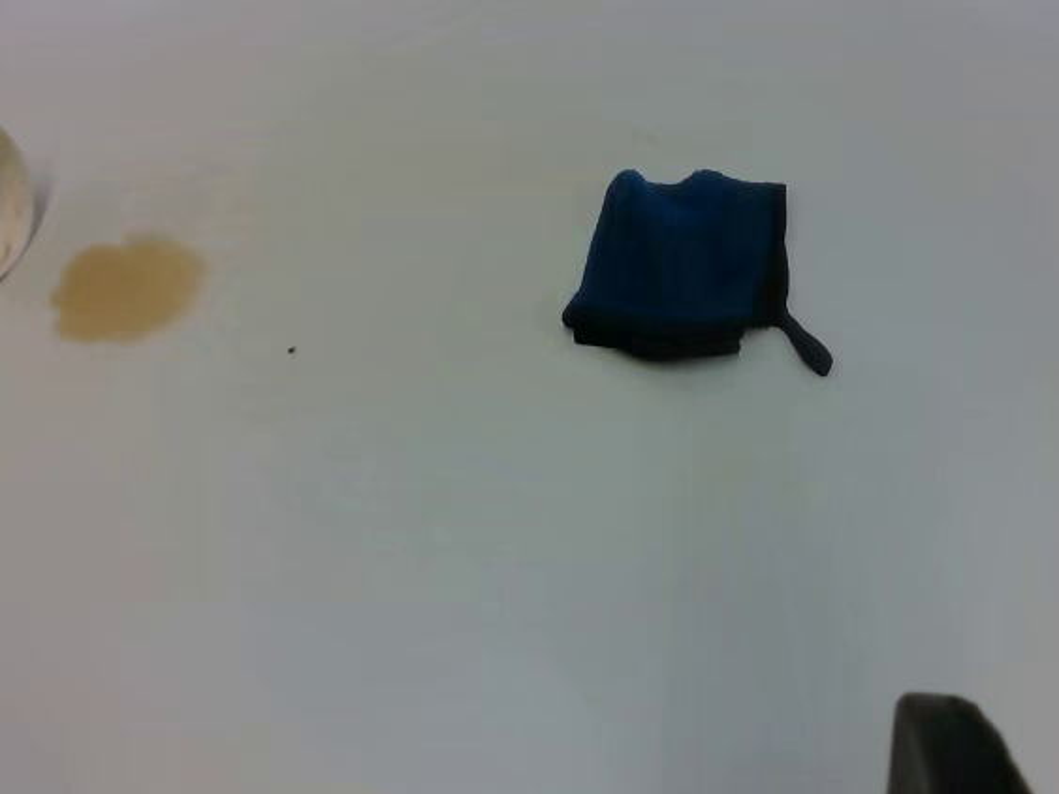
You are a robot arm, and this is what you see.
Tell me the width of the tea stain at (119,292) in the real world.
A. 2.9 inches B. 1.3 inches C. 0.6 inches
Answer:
A.
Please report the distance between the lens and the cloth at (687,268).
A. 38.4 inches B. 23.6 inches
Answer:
B.
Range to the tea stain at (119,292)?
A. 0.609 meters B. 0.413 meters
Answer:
A.
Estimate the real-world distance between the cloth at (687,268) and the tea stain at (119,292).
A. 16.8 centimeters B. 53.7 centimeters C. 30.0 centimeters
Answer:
C.
